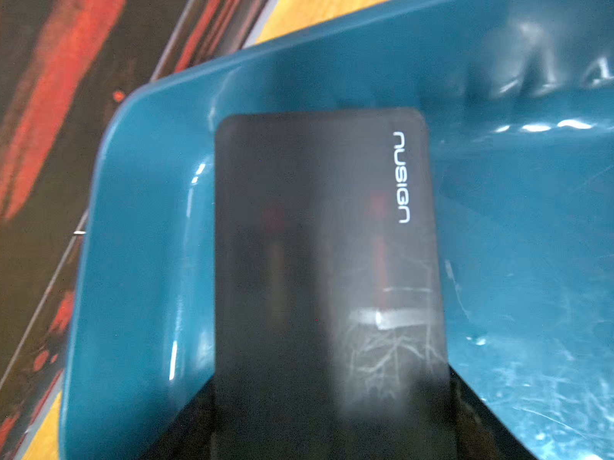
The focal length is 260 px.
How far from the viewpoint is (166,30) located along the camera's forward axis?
21.5 cm

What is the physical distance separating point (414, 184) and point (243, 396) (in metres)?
0.075

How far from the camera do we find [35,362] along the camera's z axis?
0.325 meters

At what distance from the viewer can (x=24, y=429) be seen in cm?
36.4

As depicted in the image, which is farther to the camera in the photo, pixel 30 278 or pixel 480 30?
pixel 30 278

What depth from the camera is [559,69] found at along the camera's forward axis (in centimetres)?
10.4

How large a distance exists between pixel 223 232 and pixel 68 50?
0.212 meters

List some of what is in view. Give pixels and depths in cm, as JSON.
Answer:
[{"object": "held black case", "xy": [312, 239], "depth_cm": 7.7}]

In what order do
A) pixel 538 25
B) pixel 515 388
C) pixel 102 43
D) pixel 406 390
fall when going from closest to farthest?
pixel 406 390 → pixel 538 25 → pixel 515 388 → pixel 102 43

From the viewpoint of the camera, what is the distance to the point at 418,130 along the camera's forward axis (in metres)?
0.080

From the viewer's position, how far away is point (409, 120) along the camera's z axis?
0.262ft

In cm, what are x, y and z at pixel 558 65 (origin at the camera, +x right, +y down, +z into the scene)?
(10.9, -6.6, 10.3)

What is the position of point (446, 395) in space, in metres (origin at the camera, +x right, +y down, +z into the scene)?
(0.039, 0.043, 0.070)

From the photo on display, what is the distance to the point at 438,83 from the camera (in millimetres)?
120

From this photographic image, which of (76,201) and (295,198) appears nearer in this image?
(295,198)

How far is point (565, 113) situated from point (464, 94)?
0.047 meters

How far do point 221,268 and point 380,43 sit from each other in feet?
0.345

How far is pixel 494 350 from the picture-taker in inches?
4.87
